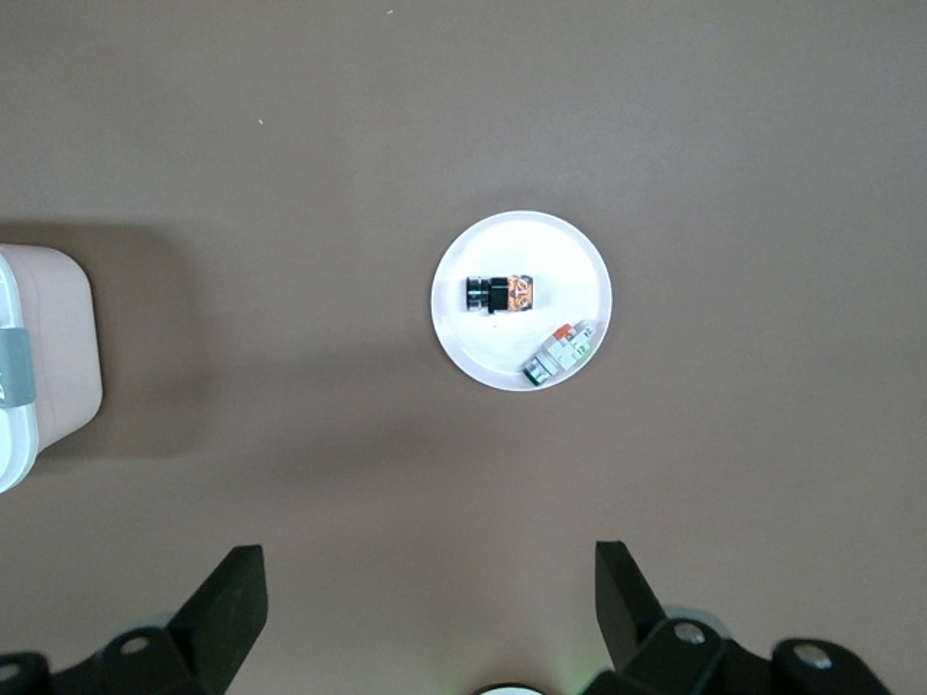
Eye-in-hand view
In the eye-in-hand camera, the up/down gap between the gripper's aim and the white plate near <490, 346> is 12 mm up.
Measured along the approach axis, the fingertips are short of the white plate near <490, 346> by 437 mm.
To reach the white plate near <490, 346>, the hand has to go right.
